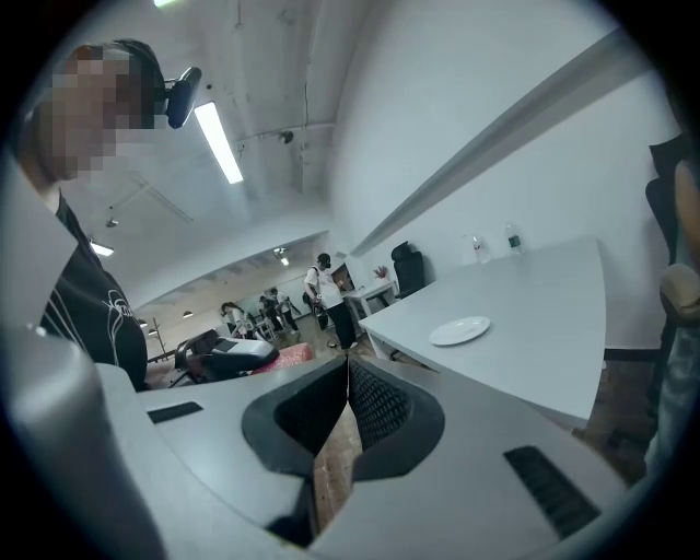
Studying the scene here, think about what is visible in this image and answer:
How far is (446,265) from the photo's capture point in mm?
1393

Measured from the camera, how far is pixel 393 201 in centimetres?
152.4

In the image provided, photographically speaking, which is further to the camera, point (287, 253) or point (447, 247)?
point (287, 253)

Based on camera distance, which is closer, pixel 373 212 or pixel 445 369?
pixel 445 369

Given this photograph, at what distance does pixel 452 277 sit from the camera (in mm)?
1059

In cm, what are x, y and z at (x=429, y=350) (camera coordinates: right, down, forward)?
(21.4, 20.1, 40.4)

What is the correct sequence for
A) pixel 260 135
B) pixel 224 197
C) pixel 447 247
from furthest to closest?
pixel 224 197
pixel 260 135
pixel 447 247

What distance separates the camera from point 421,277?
160.4cm

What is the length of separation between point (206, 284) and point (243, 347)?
225.34 inches

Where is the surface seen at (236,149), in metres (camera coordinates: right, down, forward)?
(-1.522, -1.705, 1.612)

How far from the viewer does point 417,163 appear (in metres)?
1.081

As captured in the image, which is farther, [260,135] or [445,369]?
[260,135]

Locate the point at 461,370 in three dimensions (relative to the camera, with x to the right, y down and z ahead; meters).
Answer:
(0.228, 0.193, 0.278)

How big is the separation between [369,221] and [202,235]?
10.424 ft

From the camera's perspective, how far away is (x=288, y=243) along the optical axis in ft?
9.979

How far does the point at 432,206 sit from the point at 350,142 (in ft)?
4.363

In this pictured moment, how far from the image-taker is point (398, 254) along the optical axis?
1.857m

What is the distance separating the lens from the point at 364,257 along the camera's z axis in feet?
9.883

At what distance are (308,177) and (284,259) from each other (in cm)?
274.2

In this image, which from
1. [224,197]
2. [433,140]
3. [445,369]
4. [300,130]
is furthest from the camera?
[224,197]

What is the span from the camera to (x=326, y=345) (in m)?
2.965

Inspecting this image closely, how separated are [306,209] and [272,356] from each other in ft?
11.402

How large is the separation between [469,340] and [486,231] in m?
0.995
